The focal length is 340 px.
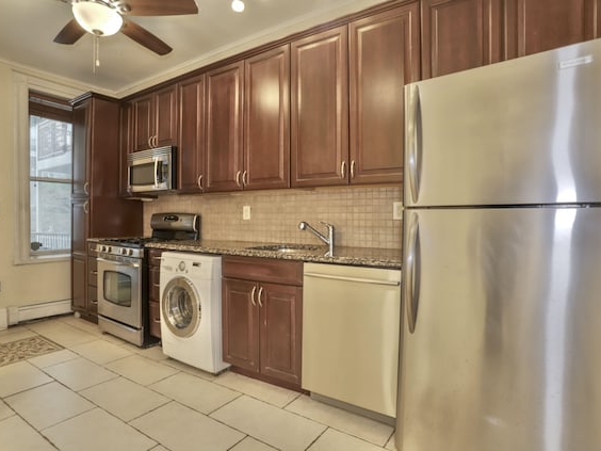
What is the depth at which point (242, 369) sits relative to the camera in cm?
253

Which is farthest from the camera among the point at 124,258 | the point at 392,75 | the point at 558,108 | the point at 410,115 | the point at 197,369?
the point at 124,258

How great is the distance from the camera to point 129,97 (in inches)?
147

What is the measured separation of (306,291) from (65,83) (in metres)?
3.93

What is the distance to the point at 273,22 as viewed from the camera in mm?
2882

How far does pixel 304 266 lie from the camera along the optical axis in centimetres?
213

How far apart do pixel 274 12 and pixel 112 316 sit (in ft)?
10.1

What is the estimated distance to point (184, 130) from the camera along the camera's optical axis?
3252 millimetres

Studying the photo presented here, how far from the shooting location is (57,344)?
3124mm

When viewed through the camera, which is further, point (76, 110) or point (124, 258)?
point (76, 110)

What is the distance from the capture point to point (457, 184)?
147 cm

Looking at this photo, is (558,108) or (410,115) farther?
(410,115)

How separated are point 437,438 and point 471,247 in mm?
857

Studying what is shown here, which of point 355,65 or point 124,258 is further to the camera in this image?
point 124,258

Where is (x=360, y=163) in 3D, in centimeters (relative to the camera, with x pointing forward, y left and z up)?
(226, -39, 41)

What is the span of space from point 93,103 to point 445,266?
390 cm

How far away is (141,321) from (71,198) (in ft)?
6.48

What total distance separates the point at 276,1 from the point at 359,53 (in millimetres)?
863

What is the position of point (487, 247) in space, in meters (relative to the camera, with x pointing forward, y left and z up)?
(1.40, -0.75, -0.09)

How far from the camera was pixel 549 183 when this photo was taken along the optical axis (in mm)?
1291

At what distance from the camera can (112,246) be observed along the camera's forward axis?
128 inches

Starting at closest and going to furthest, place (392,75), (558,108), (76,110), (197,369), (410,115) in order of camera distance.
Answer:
1. (558,108)
2. (410,115)
3. (392,75)
4. (197,369)
5. (76,110)

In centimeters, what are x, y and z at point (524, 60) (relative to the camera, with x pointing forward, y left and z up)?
(134, -86, 64)
